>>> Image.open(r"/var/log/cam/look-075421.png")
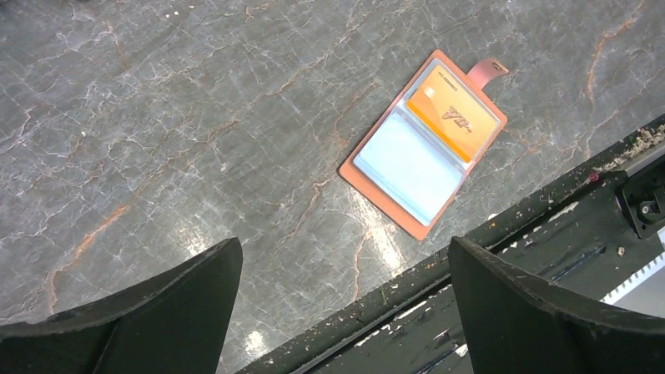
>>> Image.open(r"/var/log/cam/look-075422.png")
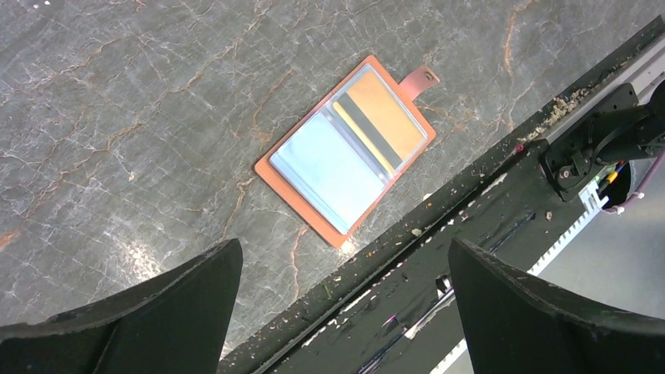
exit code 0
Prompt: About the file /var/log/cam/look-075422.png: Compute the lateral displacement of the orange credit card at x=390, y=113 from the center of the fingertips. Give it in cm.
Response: right by 4.3 cm

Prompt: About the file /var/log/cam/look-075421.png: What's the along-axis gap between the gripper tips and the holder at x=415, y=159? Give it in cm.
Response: 16.3 cm

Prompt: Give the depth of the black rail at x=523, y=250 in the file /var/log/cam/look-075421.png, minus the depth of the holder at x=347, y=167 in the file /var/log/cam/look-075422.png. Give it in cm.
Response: 5.0 cm

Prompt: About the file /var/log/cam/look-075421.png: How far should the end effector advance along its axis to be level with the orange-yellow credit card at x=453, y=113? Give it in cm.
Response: 20.7 cm

